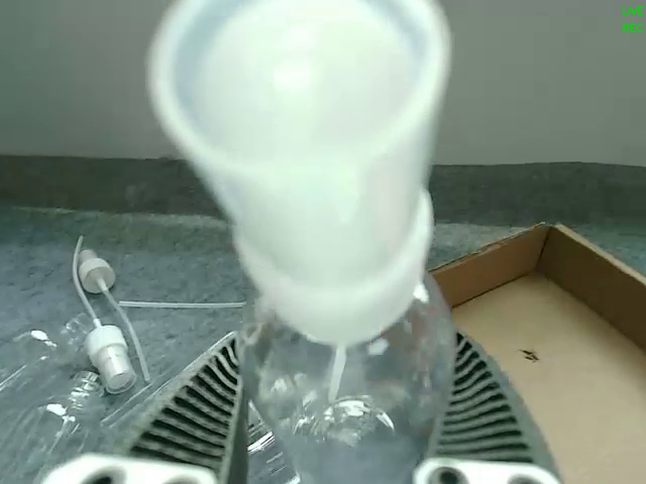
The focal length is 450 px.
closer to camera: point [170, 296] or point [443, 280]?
Pretty sure it's point [443, 280].
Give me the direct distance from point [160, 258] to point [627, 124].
Best guess: 43.1cm.
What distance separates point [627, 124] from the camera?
About 41.5cm.
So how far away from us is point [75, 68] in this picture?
Roughly 46.8cm from the viewpoint.
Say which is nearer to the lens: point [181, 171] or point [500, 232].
Point [500, 232] is in front.
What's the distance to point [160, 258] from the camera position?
Close to 38.1cm.
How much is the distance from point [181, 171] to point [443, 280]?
Roughly 32.3cm.
